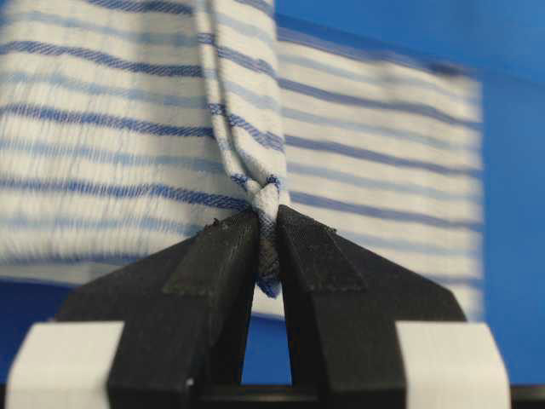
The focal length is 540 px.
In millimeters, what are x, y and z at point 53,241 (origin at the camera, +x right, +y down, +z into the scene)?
(-73, 14, 188)

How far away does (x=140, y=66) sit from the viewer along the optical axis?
218 millimetres

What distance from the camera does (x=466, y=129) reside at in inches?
10.43

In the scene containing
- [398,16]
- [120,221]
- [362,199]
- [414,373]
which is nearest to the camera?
[414,373]

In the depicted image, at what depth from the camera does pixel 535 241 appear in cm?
25.5

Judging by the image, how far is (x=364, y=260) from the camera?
0.114 metres

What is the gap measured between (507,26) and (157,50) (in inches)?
7.90

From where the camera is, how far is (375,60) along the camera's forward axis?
26.4 cm

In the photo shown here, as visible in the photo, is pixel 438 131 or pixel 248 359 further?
pixel 438 131

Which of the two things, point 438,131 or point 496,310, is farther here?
point 438,131

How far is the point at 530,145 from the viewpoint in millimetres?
275

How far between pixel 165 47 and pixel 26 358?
15.4cm

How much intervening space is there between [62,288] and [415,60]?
0.228 m

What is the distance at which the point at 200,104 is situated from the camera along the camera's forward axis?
205 mm

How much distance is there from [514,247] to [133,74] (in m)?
0.187

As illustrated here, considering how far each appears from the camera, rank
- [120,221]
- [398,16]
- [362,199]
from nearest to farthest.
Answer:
[120,221]
[362,199]
[398,16]

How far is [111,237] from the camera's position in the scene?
0.628ft

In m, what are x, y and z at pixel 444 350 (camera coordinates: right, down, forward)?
(0.030, 0.024, 0.088)

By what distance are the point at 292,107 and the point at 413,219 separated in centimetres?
7.2

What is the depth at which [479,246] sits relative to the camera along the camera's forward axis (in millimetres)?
246

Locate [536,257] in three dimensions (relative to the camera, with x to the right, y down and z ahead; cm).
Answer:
(12.8, 2.6, 25.2)

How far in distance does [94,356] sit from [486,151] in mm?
230

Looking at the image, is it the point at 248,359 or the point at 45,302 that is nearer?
the point at 45,302
